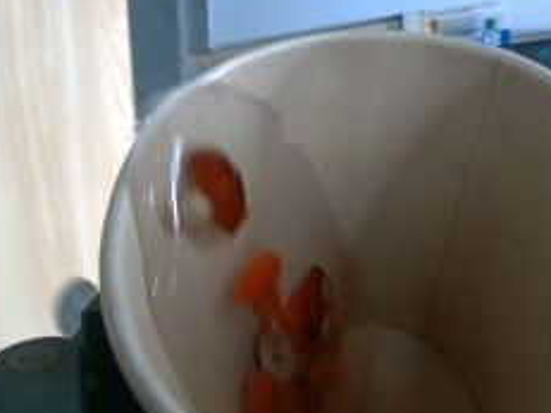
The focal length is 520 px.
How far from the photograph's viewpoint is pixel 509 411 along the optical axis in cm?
11.6

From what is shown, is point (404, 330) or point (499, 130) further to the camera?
point (404, 330)

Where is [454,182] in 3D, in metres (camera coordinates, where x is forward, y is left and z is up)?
(0.125, -0.044, 0.006)

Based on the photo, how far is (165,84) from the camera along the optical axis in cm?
153.1

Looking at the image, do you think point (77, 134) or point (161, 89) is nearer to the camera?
point (77, 134)

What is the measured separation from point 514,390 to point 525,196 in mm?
46

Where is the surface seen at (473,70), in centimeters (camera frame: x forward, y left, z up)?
(10.2, -4.0, 2.7)

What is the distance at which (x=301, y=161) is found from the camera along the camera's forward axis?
0.124 metres

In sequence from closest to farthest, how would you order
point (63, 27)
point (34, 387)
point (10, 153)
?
point (34, 387) → point (10, 153) → point (63, 27)

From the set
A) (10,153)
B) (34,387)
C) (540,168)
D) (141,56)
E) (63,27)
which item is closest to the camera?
(34,387)

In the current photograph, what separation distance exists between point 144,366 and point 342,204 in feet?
0.278

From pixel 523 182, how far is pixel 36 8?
0.404m

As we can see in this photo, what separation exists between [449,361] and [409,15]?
1369 millimetres

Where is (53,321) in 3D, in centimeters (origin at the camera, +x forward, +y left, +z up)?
(40.3, 16.6, -8.7)

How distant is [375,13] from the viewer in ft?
4.615

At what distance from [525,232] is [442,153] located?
0.091 feet

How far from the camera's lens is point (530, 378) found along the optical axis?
0.104 metres

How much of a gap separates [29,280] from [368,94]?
34.5 cm

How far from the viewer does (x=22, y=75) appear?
1.284ft

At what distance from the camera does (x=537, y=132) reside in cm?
9.3

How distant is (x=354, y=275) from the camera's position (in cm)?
15.8

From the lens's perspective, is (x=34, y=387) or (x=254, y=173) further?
(x=254, y=173)

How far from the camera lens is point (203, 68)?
166.5 centimetres
